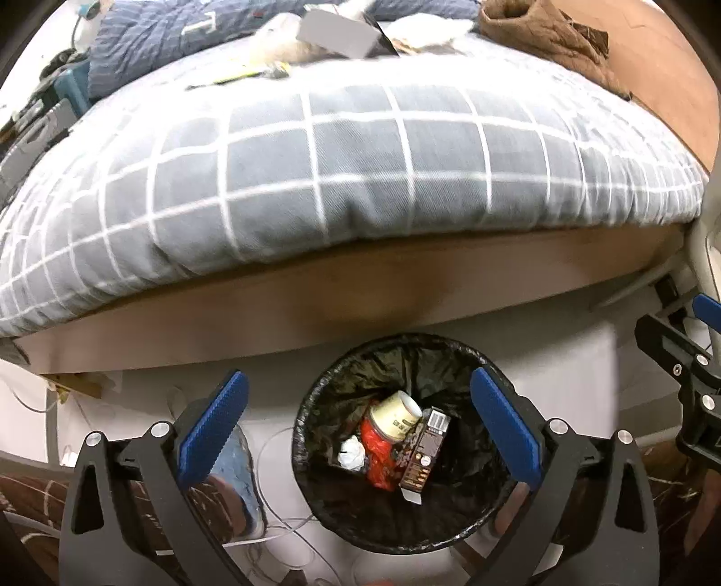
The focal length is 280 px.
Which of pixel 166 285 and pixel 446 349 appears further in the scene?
pixel 446 349

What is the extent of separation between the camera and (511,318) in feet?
2.001

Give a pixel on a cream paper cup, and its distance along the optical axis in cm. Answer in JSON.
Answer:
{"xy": [398, 415], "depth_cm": 43.7}

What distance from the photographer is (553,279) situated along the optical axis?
303 mm

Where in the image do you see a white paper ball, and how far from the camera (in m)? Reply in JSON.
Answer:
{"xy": [353, 452], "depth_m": 0.405}

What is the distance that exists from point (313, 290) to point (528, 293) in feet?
0.959

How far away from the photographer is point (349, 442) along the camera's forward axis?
16.09 inches

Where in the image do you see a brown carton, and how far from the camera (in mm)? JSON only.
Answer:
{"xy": [424, 450], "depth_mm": 398}

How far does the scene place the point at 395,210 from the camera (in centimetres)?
14.0

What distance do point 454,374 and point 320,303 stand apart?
0.742 ft

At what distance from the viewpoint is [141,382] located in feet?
1.796

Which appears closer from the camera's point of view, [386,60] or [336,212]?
[336,212]

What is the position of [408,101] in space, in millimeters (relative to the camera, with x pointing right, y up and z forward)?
(29, 110, 127)

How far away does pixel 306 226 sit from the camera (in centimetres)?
13.6

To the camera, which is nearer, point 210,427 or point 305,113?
point 210,427

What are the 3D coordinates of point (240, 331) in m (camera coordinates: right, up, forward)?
(-0.119, -0.035, 0.262)

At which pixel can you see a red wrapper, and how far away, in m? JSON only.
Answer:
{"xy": [378, 454], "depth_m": 0.430}

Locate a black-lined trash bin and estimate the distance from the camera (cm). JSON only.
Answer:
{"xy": [316, 432], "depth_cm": 31.0}

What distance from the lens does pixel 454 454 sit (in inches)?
14.98

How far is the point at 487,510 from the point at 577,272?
335 millimetres

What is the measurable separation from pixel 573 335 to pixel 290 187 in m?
0.778

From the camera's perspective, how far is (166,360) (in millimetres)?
301
